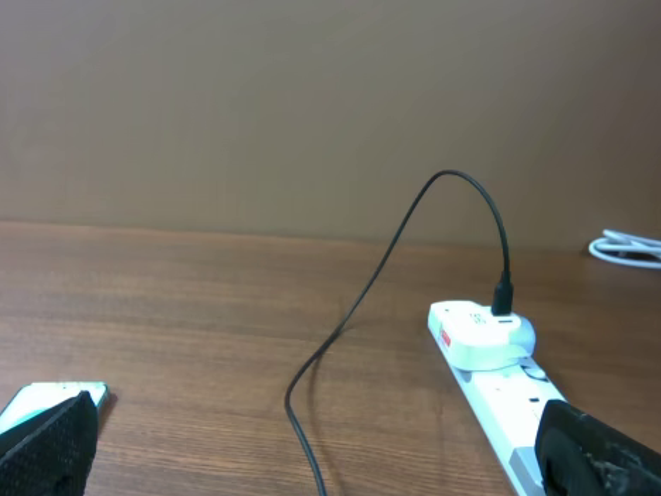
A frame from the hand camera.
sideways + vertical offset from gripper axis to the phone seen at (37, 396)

Move 21.2 cm left and 16.9 cm down.

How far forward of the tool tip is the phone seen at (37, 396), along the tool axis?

19.2 cm forward.

